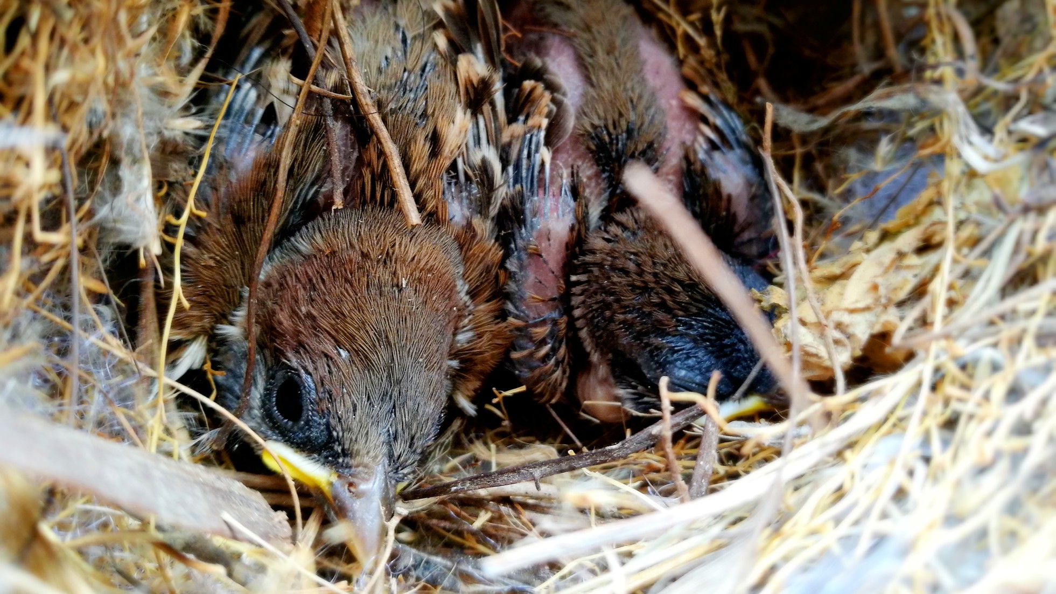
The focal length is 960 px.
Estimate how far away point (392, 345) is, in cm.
7.9
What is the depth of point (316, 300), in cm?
8.1
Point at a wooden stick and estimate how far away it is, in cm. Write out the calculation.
Location: (561, 463)
Opposite edges: (405, 499), (703, 414)
Size in pixels = sqrt((703 - 405)^2 + (499 - 414)^2) = 310 px
Physical size: about 2.6 cm
Depth = focal length * physical size / size in pixels = 960 * 2.6 / 310 = 8.1 cm
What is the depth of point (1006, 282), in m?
0.065
